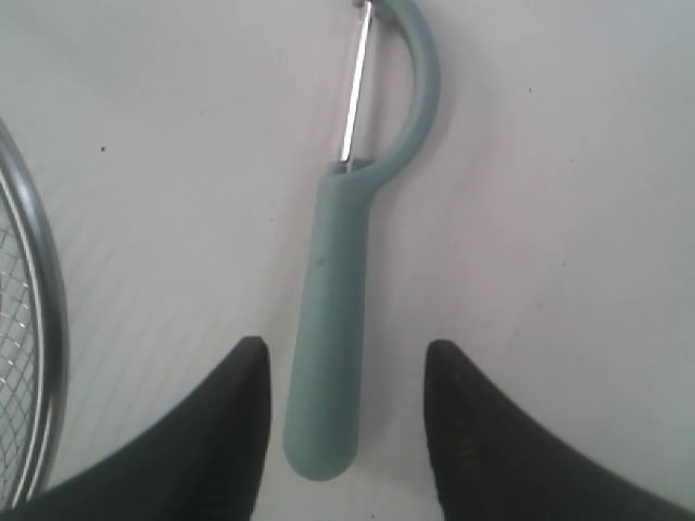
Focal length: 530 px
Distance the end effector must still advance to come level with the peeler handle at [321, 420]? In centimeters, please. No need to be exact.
4 centimeters
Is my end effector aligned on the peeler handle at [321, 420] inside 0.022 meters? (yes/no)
no
